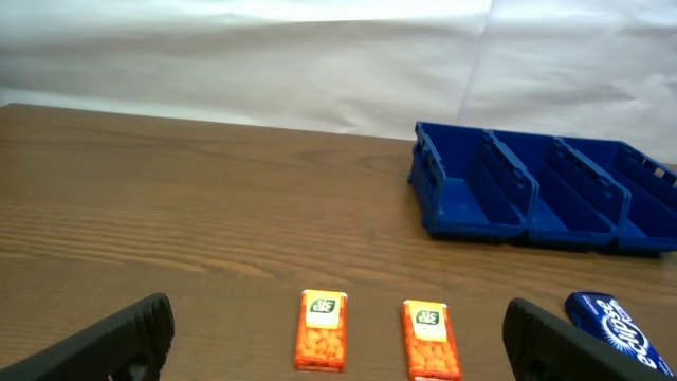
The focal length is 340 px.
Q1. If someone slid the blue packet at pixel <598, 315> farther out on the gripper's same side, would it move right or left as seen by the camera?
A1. Right

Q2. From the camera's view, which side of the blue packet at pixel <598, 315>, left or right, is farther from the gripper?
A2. Right

